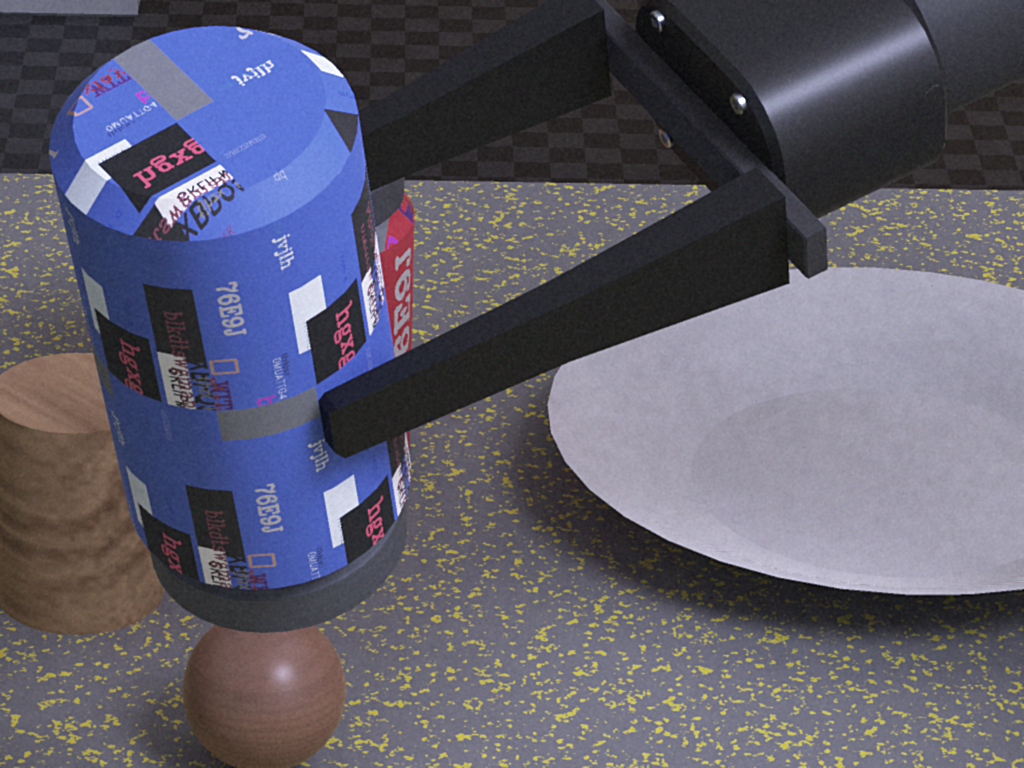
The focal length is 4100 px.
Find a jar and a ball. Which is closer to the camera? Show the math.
Jar: pixel (234, 319), depth ≈ 84.7 cm
Ball: pixel (263, 695), depth ≈ 105.1 cm
Depths: 84.7 < 105.1
Closer: jar
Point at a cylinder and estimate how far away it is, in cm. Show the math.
Location: (66, 505)
Opposite edges: (12, 367), (93, 633)
Apparent size = √((93 − 12)² + (633 − 367)²) = 278 px
Real size ≈ 7.7 cm
Distance = focal length × real size / apparent size = 4100 × 7.7 / 278 = 113.6 cm
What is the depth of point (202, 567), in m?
0.907
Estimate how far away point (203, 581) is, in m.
0.911
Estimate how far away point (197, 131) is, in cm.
84.4
